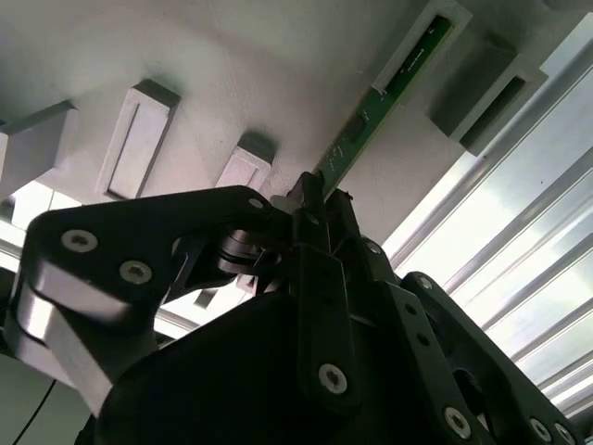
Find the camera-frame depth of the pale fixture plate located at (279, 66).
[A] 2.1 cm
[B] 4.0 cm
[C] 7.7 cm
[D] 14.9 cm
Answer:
D
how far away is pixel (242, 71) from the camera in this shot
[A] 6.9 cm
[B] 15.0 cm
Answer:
B
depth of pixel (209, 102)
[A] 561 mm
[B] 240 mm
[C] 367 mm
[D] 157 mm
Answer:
D
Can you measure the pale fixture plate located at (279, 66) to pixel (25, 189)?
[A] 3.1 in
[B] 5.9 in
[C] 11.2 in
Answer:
B
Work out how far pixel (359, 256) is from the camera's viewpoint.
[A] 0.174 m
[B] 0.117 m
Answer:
B
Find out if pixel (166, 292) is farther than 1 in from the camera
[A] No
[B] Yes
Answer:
B
